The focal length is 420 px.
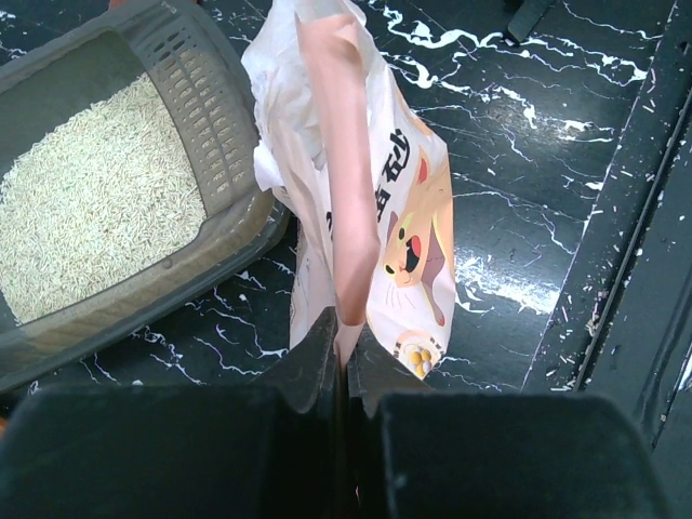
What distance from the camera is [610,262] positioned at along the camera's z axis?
1.168ft

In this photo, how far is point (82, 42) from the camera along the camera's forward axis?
0.356 metres

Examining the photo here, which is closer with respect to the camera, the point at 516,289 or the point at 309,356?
the point at 309,356

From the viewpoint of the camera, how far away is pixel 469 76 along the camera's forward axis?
38.8 cm

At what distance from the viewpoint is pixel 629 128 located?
363mm

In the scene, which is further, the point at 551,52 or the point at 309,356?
the point at 551,52

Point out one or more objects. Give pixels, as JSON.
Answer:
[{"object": "pink bag", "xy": [400, 216]}]

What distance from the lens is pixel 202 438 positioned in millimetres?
31

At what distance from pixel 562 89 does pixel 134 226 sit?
411mm

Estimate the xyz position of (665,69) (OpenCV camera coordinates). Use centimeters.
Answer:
(27.9, -17.0, 36.6)

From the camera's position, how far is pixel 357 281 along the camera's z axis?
0.328 ft

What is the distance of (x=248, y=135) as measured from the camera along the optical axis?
12.84 inches

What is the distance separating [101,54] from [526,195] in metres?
0.401

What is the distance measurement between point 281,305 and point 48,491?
1.202 ft

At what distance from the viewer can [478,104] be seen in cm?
38.3

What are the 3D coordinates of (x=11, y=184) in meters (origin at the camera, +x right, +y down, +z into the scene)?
(-0.359, -0.084, 0.445)

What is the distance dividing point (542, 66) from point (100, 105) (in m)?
0.436
